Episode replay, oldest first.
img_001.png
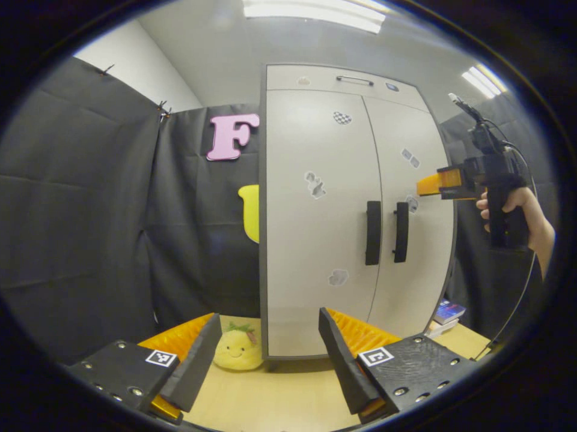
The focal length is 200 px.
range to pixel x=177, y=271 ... 81.2 centimetres.
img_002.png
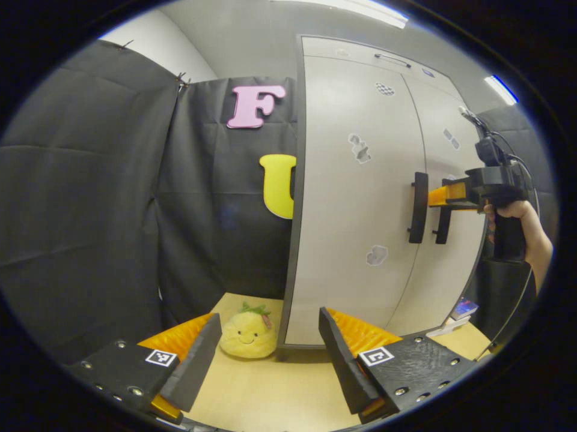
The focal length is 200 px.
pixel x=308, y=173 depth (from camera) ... 33.6 centimetres.
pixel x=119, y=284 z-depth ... 48.6 centimetres.
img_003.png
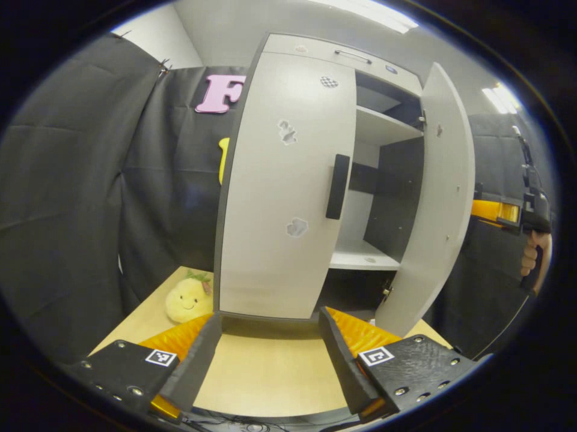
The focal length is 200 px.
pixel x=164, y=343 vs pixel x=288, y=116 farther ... Pixel x=288, y=116.
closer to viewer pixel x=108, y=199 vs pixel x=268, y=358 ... Pixel x=268, y=358.
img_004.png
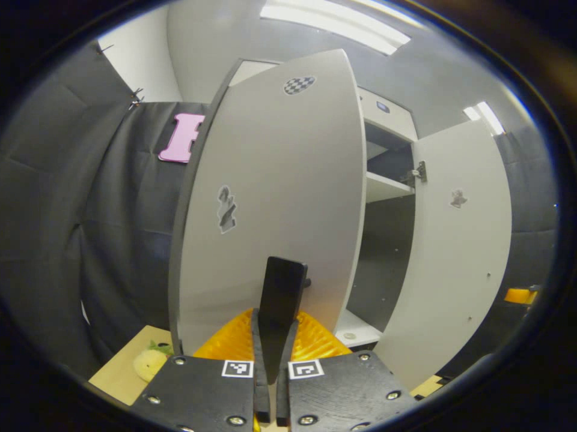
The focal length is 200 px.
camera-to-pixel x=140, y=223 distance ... 55.2 centimetres.
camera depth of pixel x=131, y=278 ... 49.2 centimetres.
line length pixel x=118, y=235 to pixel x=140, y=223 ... 11.6 centimetres.
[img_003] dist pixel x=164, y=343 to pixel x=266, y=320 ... 47.2 centimetres.
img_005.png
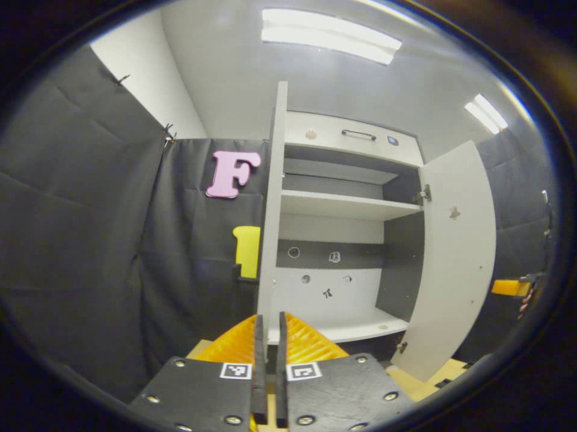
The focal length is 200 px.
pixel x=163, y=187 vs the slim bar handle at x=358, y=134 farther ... Pixel x=163, y=187.
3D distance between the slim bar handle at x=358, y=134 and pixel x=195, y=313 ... 96.6 centimetres.
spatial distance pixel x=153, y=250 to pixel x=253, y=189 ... 59.0 centimetres.
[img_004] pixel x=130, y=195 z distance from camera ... 55.3 centimetres.
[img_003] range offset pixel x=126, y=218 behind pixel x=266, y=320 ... 25.5 centimetres.
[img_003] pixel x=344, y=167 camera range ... 36.0 centimetres.
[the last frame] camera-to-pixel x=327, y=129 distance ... 45.7 centimetres.
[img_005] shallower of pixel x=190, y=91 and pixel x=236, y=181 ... Pixel x=236, y=181.
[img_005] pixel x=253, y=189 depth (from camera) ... 92.2 centimetres.
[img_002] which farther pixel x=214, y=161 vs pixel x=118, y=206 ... Pixel x=214, y=161.
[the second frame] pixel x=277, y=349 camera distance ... 50.0 centimetres.
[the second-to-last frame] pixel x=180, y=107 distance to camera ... 71.1 centimetres.
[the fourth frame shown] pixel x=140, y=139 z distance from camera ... 60.5 centimetres.
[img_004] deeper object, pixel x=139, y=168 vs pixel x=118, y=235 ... Pixel x=139, y=168.
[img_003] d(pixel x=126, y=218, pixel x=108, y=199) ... 17.3 centimetres.
